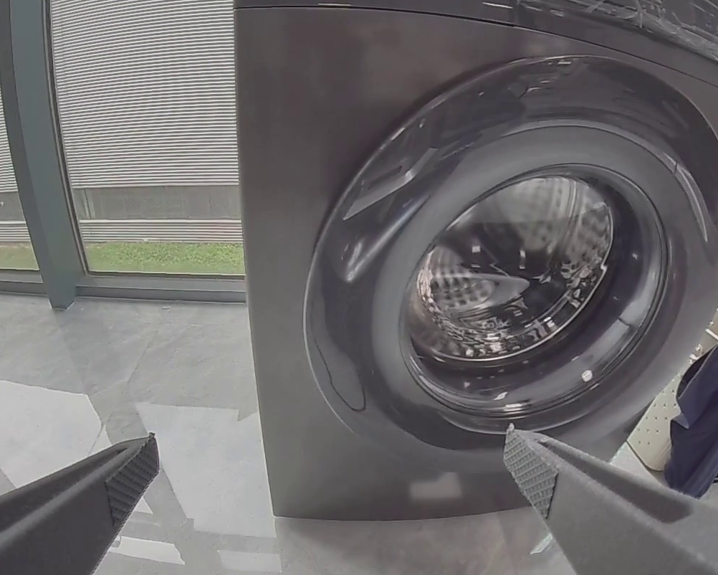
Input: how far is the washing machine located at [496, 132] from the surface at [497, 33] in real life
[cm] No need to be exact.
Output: 8 cm
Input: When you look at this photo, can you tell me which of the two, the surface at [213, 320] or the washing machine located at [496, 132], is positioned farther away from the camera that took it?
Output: The surface at [213, 320]
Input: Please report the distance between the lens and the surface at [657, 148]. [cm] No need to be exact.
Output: 29 cm
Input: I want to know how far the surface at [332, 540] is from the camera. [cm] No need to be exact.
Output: 56 cm
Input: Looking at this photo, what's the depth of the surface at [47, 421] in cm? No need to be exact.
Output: 65 cm
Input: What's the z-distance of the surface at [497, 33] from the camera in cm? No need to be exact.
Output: 24 cm
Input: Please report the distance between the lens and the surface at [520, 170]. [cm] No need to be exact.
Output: 29 cm
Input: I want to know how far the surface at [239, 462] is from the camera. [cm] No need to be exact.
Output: 67 cm
